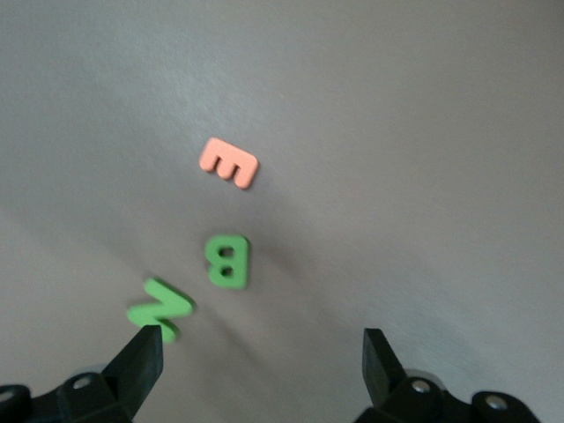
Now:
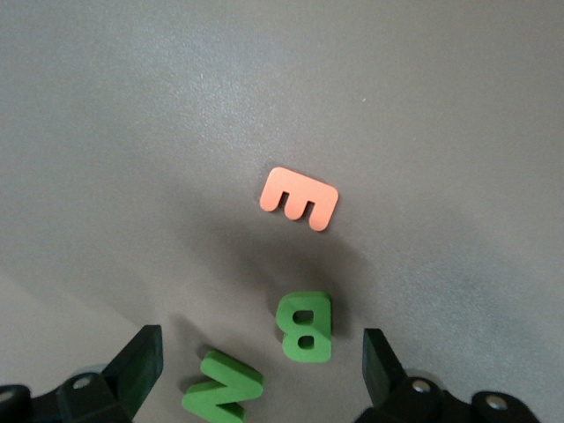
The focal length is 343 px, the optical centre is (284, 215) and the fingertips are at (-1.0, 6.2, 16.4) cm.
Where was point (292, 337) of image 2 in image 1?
[216, 267]
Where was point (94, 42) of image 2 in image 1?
[85, 35]
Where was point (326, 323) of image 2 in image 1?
[243, 258]
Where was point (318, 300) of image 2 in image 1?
[237, 239]
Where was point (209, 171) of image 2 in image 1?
[164, 138]
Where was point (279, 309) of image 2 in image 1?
[208, 246]
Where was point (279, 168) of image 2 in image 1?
[216, 139]
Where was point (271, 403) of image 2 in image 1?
[198, 321]
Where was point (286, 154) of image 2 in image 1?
[223, 130]
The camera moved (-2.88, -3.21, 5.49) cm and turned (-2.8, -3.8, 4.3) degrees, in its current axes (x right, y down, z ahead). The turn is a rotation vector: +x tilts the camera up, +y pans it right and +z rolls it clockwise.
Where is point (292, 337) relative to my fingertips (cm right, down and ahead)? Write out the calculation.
Match in image 1: (216, 267)
Lens distortion: small
With the camera's turn undone = (216, 267) rotated by (2.8, 3.8, -4.3) degrees = (243, 254)
Shift in y = 254 - 337 = -83 px
Pixels from centre = 254 - 215 = 39 px
Depth = (focal length * move down - pixels from centre * move ahead) / shift = (343 * (-3.21) - 39 * 5.49) / (-83) = (-1101.03 - 214.11) / (-83) = -1315.14 / (-83) = 15.8 cm
Right of the camera = (x - centre x) * depth / focal length = (292 - 284) * 15.8 / 343 = 0.4 cm
Down from the camera = (y - centre y) * depth / focal length = (337 - 215) * 15.8 / 343 = 5.6 cm
Offset = (right, down, depth) - fingertips = (0.4, 5.6, 15.8) - (-1.0, 6.2, 16.4) = (1.4, -0.6, -0.6) cm
Is that point where the fingertips would close? yes
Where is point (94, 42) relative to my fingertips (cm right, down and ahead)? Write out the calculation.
Match in image 1: (85, 35)
Lens distortion: small
With the camera's turn undone = (85, 35) rotated by (2.8, 3.8, -4.3) degrees = (97, 35)
Shift in y = 35 - 42 = -7 px, too small to triangulate
Depth ≈ 15.2 cm
Right of the camera = (x - centre x) * depth / focal length = (94 - 284) * 15.2 / 343 = -8.4 cm
Down from the camera = (y - centre y) * depth / focal length = (42 - 215) * 15.2 / 343 = -7.7 cm
Offset = (right, down, depth) - fingertips = (-8.4, -7.7, 15.2) - (-1.0, 6.2, 16.4) = (-7.4, -13.9, -1.2) cm
Is that point where the fingertips would close? no
